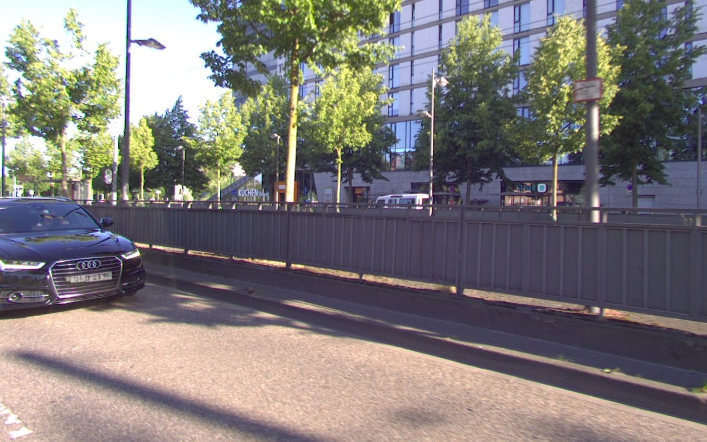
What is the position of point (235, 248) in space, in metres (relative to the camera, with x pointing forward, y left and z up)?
(8.14, 1.90, -0.43)

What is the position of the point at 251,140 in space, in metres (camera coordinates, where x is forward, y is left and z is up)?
(42.19, 8.58, 6.67)

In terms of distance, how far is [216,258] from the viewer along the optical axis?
8.49 m

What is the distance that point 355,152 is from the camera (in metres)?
35.7

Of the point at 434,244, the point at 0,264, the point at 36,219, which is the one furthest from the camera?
the point at 36,219

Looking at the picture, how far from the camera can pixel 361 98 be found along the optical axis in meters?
22.8

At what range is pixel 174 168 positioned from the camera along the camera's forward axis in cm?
5766

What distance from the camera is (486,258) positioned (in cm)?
510

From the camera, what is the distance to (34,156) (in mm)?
49158

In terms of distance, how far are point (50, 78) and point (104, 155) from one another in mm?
32381

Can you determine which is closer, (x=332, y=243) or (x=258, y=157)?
(x=332, y=243)

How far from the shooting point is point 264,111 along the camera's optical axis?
43008mm

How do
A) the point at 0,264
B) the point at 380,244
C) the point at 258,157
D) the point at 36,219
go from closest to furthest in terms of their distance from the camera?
the point at 380,244
the point at 0,264
the point at 36,219
the point at 258,157

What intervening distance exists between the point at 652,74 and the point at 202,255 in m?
24.4

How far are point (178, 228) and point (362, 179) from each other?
4632cm

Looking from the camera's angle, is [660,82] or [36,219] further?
[660,82]

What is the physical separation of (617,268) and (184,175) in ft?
189

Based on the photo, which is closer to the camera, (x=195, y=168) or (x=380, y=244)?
(x=380, y=244)

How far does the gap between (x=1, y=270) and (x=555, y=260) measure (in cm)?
674

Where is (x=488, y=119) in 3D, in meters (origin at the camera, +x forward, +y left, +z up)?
(28.58, -7.87, 5.71)

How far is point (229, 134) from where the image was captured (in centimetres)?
2883

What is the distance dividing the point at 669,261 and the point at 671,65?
77.6 ft

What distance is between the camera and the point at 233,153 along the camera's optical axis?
30097 millimetres
